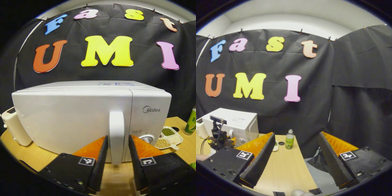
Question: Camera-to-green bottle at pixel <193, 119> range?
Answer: 18.3 cm

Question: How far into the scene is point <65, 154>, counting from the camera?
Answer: 7.5 cm

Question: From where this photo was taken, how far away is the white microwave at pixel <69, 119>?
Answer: 14.1 cm

